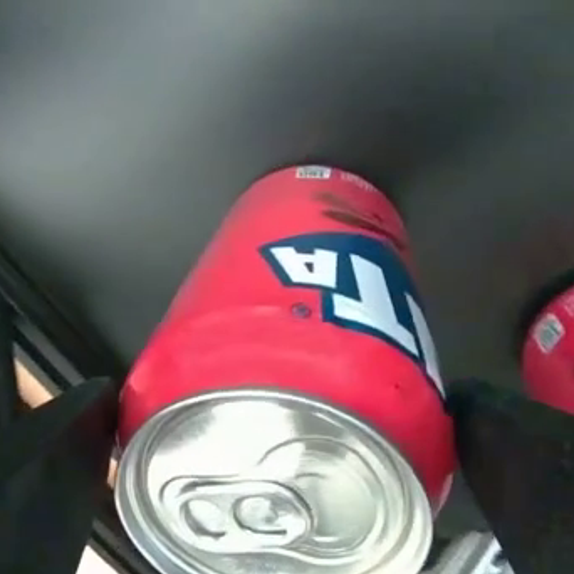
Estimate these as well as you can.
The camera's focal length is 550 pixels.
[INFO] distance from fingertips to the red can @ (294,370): 2.4 centimetres
